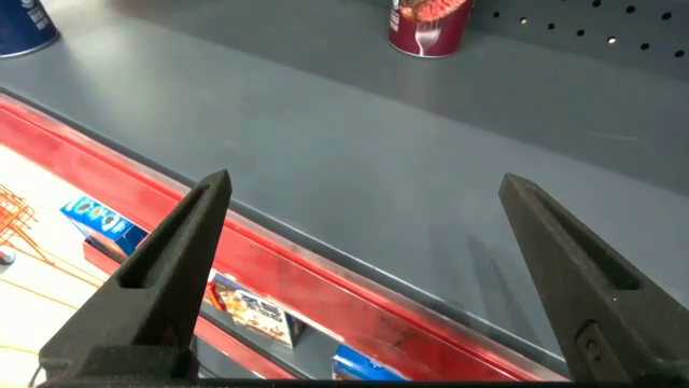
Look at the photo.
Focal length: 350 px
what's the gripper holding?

nothing

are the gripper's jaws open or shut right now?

they're open, with a wide gap between them.

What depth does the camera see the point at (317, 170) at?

231 mm

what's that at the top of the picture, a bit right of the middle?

a dark red can with a fork and meat on its label

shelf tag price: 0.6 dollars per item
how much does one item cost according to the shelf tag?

0.6 dollars

